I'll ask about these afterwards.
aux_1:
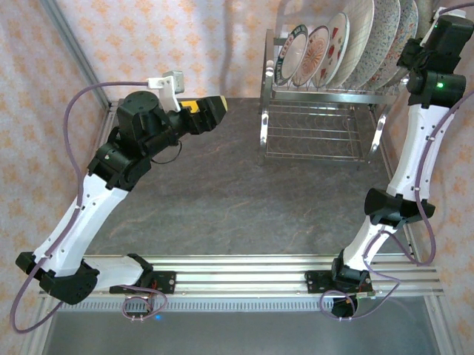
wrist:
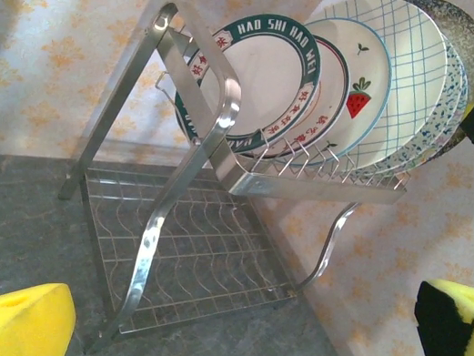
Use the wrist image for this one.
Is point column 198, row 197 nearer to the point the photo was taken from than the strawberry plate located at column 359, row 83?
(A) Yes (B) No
B

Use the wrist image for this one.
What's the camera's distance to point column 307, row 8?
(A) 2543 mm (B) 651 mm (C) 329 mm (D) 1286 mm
B

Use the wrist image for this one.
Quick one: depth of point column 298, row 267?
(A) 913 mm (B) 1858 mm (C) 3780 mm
A

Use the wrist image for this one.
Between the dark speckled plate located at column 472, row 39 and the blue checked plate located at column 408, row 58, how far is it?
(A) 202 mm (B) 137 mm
B

